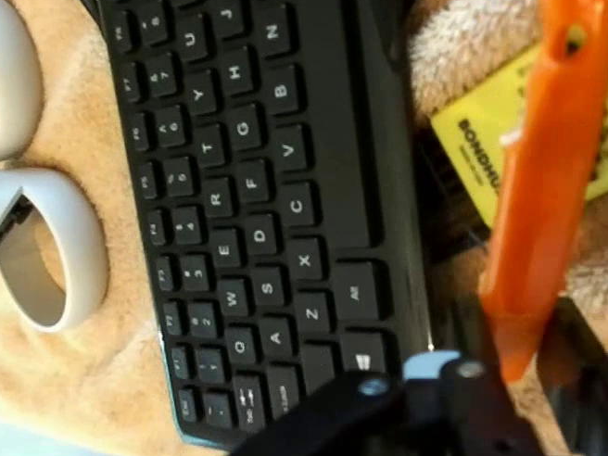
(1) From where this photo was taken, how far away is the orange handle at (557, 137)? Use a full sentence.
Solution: The photo places the orange handle at (557, 137) at a depth of 123 mm.
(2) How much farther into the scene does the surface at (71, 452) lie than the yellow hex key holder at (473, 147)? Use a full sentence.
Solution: The depth of the surface at (71, 452) minus the depth of the yellow hex key holder at (473, 147) comes out to 308 mm.
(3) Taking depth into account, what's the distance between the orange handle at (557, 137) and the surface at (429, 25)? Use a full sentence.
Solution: The segment joining the orange handle at (557, 137) and the surface at (429, 25) has a length of 91 mm.
